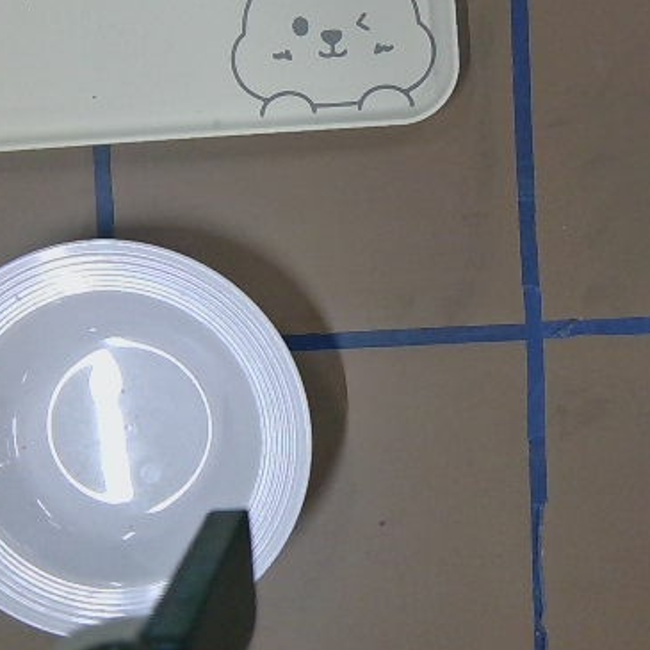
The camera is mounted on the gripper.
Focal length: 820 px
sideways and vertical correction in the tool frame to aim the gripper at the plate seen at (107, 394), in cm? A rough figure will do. left by 20 / down by 7
